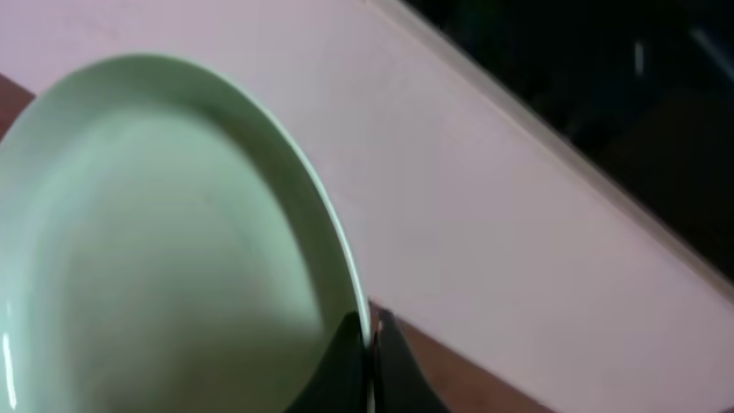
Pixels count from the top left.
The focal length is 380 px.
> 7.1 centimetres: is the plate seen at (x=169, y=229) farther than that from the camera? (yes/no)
Yes.
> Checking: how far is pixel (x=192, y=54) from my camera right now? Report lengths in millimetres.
459 millimetres.
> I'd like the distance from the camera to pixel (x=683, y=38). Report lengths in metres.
0.471 metres.
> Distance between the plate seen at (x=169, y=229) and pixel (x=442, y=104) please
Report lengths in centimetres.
40.8 centimetres.
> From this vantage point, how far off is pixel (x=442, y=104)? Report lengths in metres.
0.474 metres.
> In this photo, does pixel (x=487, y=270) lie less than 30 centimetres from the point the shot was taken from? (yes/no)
No.
